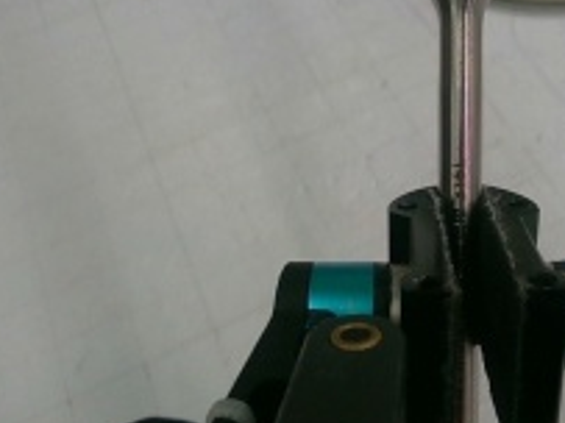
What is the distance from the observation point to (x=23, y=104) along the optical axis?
0.279 m

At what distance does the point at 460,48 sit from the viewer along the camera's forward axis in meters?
0.100

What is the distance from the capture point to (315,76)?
0.828 ft

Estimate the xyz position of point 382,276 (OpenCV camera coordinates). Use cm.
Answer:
(1.5, 1.0, 8.7)

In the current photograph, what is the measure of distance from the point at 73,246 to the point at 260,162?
0.238ft

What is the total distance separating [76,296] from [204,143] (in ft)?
0.238

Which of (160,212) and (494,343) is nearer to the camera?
(494,343)

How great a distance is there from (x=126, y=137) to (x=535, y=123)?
0.161 metres

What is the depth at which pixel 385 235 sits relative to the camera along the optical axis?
0.207 m

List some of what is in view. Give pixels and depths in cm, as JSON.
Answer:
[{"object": "ladle", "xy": [460, 162], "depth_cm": 10.2}]

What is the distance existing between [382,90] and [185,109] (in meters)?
0.081

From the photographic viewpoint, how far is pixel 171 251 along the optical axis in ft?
0.733

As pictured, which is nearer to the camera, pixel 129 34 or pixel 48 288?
pixel 48 288

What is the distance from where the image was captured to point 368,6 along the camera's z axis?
0.268 metres

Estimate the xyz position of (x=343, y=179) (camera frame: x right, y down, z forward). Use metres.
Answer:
(0.023, -0.012, 0.223)

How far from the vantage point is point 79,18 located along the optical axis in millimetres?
303

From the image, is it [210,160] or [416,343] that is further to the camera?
[210,160]

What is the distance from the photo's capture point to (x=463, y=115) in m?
0.101
